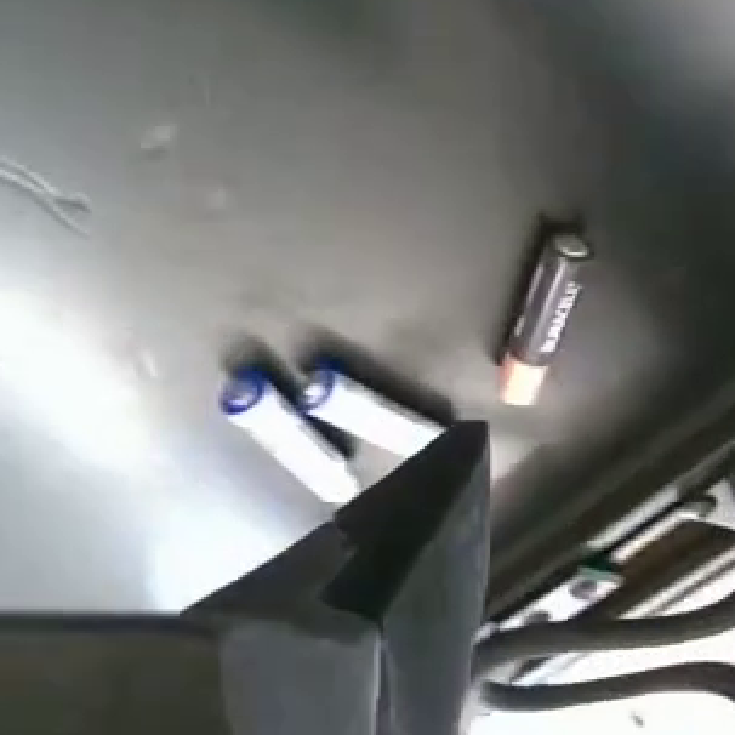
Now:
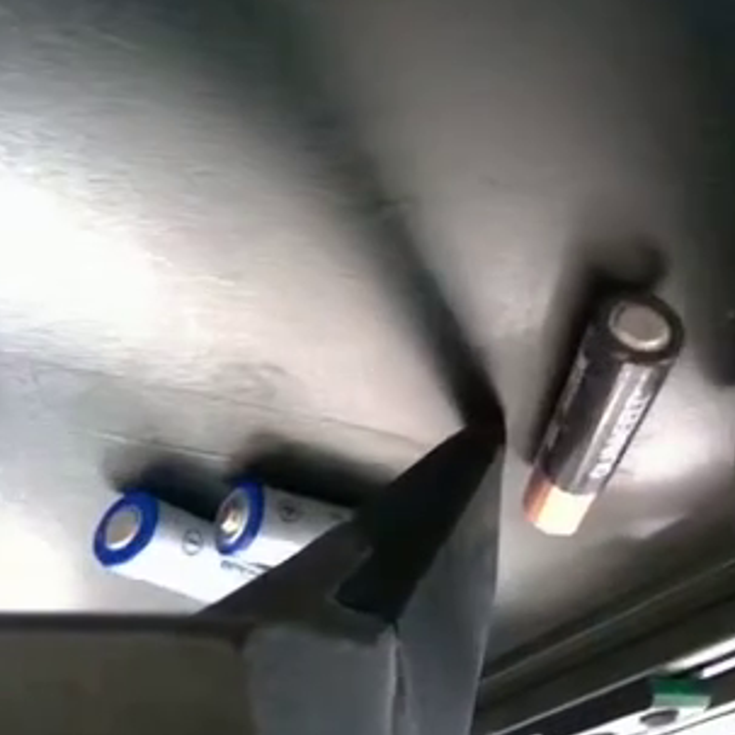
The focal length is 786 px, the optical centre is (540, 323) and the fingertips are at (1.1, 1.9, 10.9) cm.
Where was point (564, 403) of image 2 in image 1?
[527, 302]
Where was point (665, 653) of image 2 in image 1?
[585, 532]
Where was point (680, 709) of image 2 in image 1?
[597, 581]
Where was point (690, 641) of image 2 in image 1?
[602, 519]
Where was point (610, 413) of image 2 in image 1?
[552, 298]
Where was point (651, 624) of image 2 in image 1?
[578, 515]
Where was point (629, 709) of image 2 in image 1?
[560, 583]
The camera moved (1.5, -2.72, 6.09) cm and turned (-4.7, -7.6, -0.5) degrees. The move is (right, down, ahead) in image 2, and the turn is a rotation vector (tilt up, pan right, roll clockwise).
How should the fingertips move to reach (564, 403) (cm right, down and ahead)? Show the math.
In image 1: (527, 302)
Lens distortion: small
Corrected for the turn = (527, 302) rotated by (4.7, 7.6, 0.5) degrees = (632, 237)
Disparity in y = 237 − 403 = -166 px
Pixels from centre = 237 − 323 = -86 px
Depth = (focal length × move down − pixels from centre × move ahead) / disparity = (786 × (-2.72) − (-86) × 6.09) / (-166) = (-2137.92 − (-523.74)) / (-166) = -1614.18 / (-166) = 9.7 cm
Right of the camera = (x − centre x) × depth / focal length = (564 − 540) × 9.7 / 786 = 0.3 cm
Down from the camera = (y − centre y) × depth / focal length = (403 − 323) × 9.7 / 786 = 1.0 cm
Offset = (right, down, depth) − fingertips = (0.3, 1.0, 9.7) − (1.1, 1.9, 10.9) = (-0.8, -0.9, -1.2) cm
Is that point where the fingertips would close? maybe
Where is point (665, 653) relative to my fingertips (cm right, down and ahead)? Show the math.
In image 1: (585, 532)
Lens distortion: small
Corrected for the turn = (585, 532) rotated by (4.7, 7.6, 0.5) degrees = (688, 468)
Disparity in y = 468 − 653 = -185 px
Pixels from centre = 468 − 323 = 145 px
Depth = (focal length × move down − pixels from centre × move ahead) / disparity = (786 × (-2.72) − 145 × 6.09) / (-185) = (-2137.92 − 883.05) / (-185) = -3020.97 / (-185) = 16.3 cm
Right of the camera = (x − centre x) × depth / focal length = (665 − 540) × 16.3 / 786 = 2.6 cm
Down from the camera = (y − centre y) × depth / focal length = (653 − 323) × 16.3 / 786 = 6.8 cm
Offset = (right, down, depth) − fingertips = (2.6, 6.8, 16.3) − (1.1, 1.9, 10.9) = (1.5, 4.9, 5.4) cm
Is that point where the fingertips would close? no
